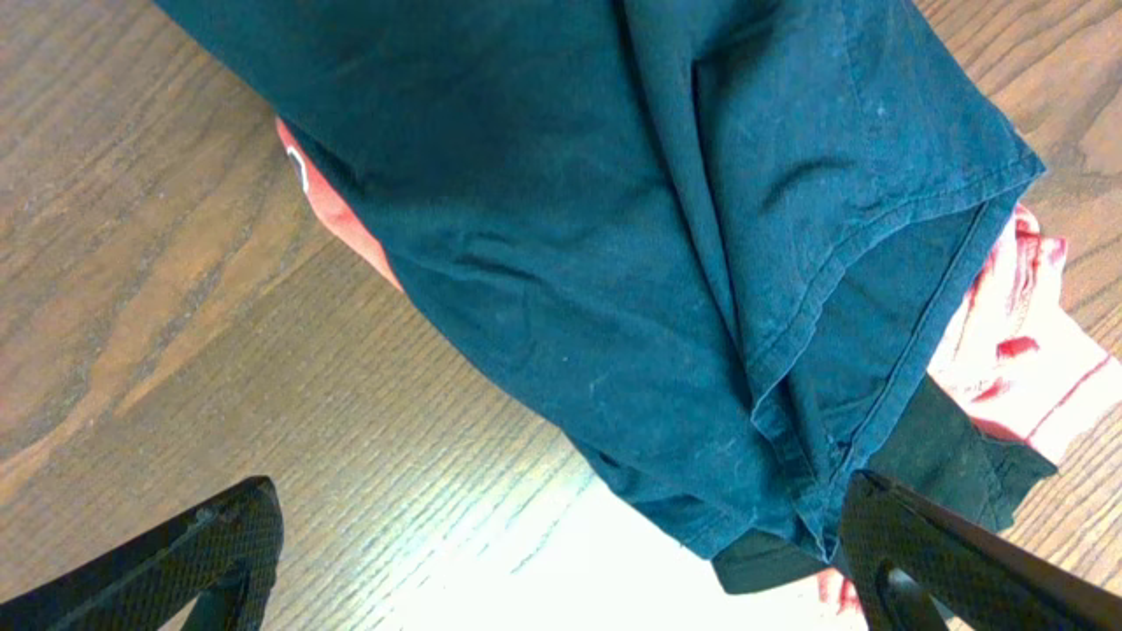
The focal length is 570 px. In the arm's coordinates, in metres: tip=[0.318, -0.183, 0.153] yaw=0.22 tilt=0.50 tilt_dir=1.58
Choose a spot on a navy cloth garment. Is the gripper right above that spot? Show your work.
Navy cloth garment: at (684, 191)
Spot straight below the gripper: (517, 412)
Gap right in the image ≈ 0.061 m
Gap up in the image ≈ 0.088 m
Image right, in the arm's axes = (cos(yaw), sin(yaw)) = (cos(0.22), sin(0.22)) = (0.976, 0.218)
Image up, in the arm's axes = (-sin(yaw), cos(yaw)) = (-0.218, 0.976)
Move = gap right × image right + gap up × image up = 0.061 × (0.976, 0.218) + 0.088 × (-0.218, 0.976) = (0.040, 0.099) m
Goal = tip + move = (0.318, -0.183) + (0.040, 0.099) = (0.358, -0.084) m
Length of the move = √(0.040² + 0.099²) = 0.107 m
Lined up (within 0.02 m)? 0.107 ≥ 0.02, so no
